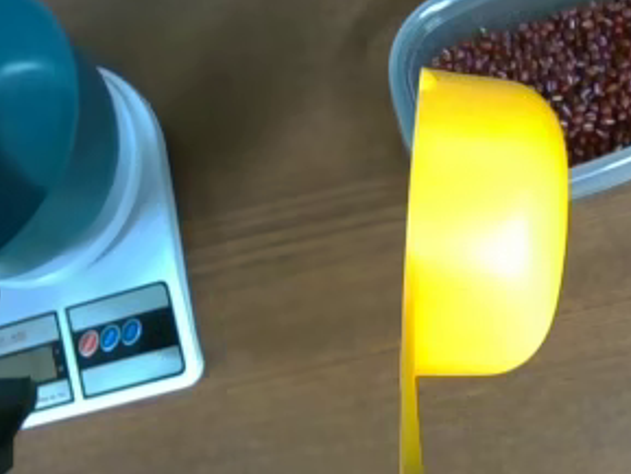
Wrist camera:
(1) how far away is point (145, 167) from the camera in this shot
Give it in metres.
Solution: around 0.451 metres
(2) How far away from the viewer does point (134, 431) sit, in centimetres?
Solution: around 44.3 centimetres
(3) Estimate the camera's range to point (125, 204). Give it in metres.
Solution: around 0.439 metres
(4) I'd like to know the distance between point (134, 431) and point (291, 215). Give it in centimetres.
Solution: around 16.0 centimetres
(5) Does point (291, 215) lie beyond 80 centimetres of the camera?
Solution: no
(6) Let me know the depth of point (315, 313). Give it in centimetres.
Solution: around 41.9 centimetres
